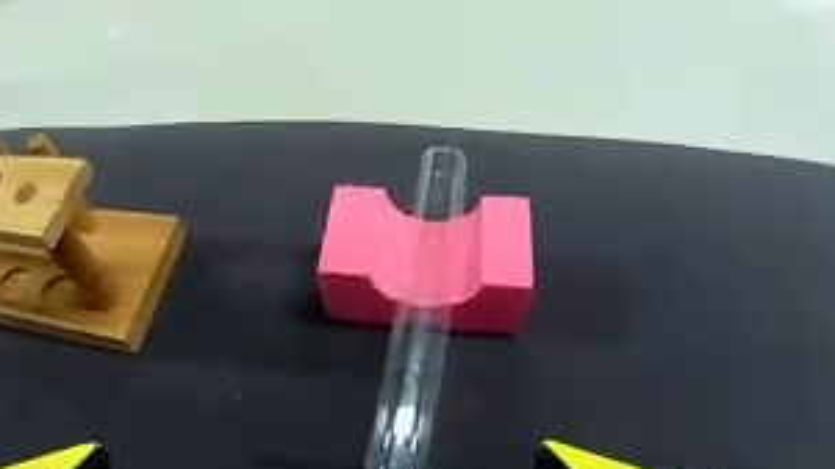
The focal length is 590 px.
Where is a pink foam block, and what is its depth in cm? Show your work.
Position in the image: (481, 278)
Edge pixels: (321, 252), (531, 267)
Apparent size = sqrt((531 - 321)**2 + (267 - 252)**2) = 211 px
Physical size ~ 7.8 cm
Depth = focal length * physical size / apparent size = 590 * 7.8 / 211 = 21.8 cm
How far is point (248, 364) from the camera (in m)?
0.23
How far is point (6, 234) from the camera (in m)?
0.18
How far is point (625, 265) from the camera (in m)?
0.24
